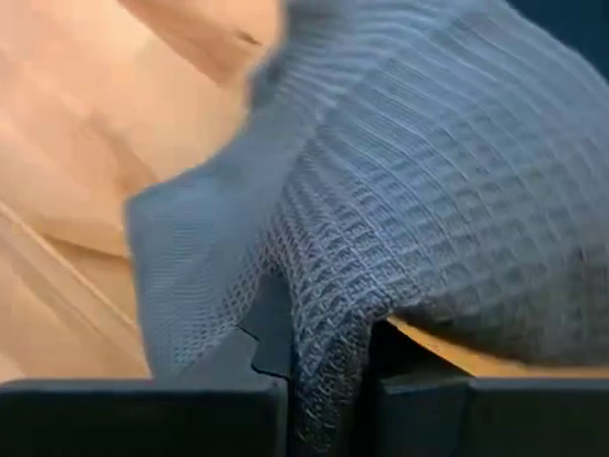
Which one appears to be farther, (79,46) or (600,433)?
(79,46)

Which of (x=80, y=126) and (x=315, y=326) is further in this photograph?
(x=80, y=126)

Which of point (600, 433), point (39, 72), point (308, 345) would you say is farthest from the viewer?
point (39, 72)

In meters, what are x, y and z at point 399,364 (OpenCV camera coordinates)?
(0.014, 0.021, 0.063)

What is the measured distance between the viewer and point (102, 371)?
0.32 metres

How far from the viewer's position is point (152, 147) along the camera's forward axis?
1.048ft

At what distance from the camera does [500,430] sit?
0.04m

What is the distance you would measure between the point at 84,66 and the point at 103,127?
0.05m

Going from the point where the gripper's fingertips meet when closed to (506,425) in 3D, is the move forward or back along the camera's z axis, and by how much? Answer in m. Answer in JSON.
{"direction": "back", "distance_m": 0.073}

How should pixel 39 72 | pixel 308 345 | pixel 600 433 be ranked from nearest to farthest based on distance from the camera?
pixel 600 433 < pixel 308 345 < pixel 39 72

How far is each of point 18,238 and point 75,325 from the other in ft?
0.28

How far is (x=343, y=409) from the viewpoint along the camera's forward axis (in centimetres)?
6.7

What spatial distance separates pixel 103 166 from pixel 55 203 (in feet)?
0.16

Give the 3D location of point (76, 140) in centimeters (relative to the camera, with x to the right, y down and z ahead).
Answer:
(-18.4, -7.1, 31.8)

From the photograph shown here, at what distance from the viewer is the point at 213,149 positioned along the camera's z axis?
1.052 feet

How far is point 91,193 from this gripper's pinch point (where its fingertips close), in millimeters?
275

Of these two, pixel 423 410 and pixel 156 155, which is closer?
pixel 423 410

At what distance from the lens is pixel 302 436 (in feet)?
0.23

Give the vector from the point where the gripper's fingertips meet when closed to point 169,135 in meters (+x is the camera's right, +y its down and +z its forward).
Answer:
(-0.110, -0.093, 0.210)

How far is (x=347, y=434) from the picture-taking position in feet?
0.22

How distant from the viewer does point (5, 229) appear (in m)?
0.32

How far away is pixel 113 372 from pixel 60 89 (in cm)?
23.2

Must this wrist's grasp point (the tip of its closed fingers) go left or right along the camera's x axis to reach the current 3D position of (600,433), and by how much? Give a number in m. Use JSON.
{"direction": "right", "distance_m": 0.023}

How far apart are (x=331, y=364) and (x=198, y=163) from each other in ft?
0.90

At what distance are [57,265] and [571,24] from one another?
435 millimetres

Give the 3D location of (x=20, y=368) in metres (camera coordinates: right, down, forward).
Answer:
(-0.231, 0.114, 0.315)

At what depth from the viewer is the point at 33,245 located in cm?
31.6
